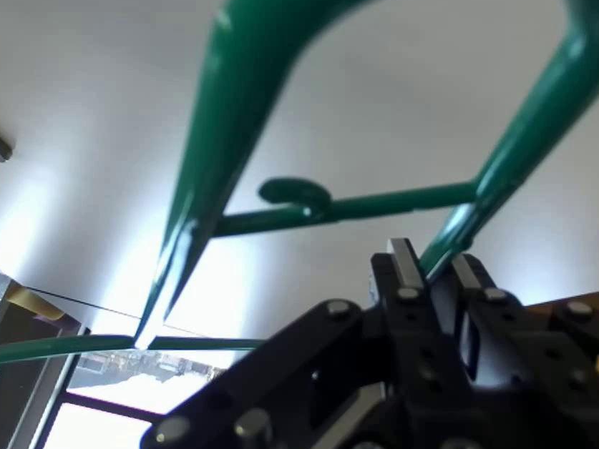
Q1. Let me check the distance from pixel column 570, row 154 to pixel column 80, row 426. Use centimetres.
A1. 350.1 cm

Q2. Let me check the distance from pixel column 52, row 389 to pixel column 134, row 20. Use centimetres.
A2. 325.0 cm

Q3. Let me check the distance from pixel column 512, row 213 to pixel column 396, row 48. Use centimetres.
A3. 16.3 cm

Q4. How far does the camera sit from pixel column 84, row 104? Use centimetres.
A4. 33.0 cm

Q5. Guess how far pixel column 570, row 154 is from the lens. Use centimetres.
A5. 24.4 cm

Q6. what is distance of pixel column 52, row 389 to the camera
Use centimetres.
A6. 298.9 cm

